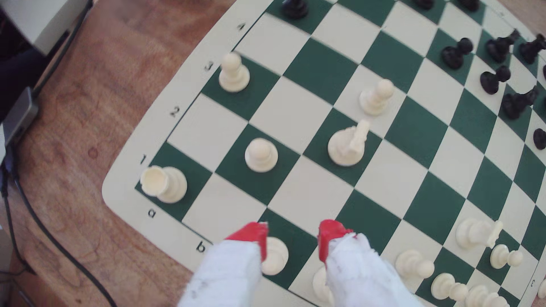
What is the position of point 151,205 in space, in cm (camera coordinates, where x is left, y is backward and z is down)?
(8.2, -19.9, 2.7)

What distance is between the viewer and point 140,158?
0.20m

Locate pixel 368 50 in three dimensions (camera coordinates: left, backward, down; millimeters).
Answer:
(-54, -216, -73)

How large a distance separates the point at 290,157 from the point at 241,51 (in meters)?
0.07

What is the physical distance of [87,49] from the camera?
0.676ft

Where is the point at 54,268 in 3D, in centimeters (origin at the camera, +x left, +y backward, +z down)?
(17.0, -18.8, 7.9)

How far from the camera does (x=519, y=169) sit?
8.49 inches

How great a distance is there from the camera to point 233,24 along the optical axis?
0.21 meters

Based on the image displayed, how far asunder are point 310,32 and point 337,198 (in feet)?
0.35

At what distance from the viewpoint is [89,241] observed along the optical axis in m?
0.19

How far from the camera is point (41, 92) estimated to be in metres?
0.20

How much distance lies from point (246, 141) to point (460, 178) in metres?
0.14

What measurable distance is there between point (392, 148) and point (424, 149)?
0.075ft

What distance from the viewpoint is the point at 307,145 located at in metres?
0.21

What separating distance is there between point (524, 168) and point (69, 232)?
0.34 metres

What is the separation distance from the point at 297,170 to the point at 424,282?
114mm

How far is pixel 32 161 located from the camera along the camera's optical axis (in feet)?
0.64

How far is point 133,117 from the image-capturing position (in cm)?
20.5
